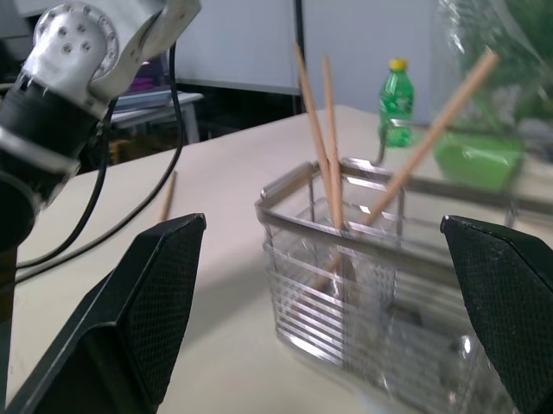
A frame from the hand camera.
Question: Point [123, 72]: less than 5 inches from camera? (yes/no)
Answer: No.

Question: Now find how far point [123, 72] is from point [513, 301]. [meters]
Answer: About 0.242 meters.

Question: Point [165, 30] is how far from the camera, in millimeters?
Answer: About 229 millimeters.

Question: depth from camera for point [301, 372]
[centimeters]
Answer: About 26.7 centimeters.

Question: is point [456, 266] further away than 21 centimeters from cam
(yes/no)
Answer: No.

